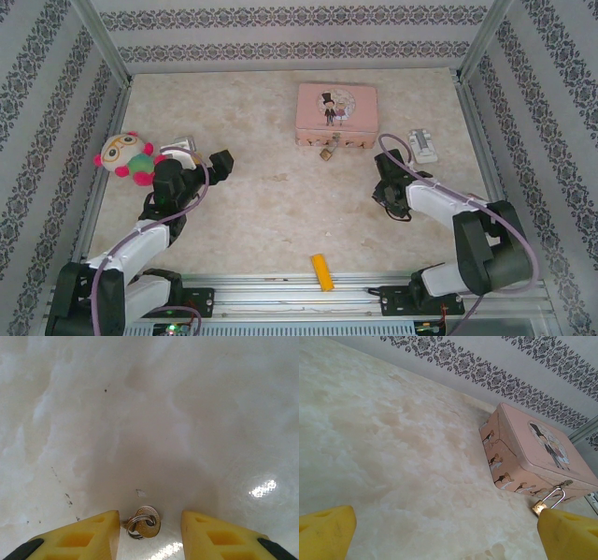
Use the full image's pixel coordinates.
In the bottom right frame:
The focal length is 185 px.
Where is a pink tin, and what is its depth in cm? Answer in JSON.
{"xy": [532, 452], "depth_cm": 33.2}
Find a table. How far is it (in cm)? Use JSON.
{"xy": [392, 452], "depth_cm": 28.6}
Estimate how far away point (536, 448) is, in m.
0.35
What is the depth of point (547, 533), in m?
0.09
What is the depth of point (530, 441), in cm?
35.9
